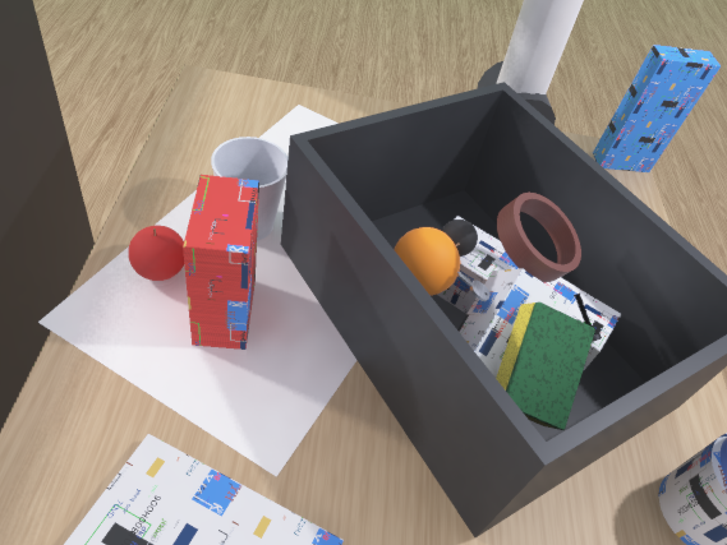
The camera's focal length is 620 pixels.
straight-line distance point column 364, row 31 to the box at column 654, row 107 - 205.2 centimeters.
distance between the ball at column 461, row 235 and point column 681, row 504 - 33.3 centimeters.
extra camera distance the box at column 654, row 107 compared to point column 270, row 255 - 13.9 centimeters.
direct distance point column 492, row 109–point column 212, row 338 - 44.3 centimeters.
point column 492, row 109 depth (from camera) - 78.1 centimeters.
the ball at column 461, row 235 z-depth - 67.5 centimeters.
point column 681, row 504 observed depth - 59.3 centimeters.
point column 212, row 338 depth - 64.9 centimeters.
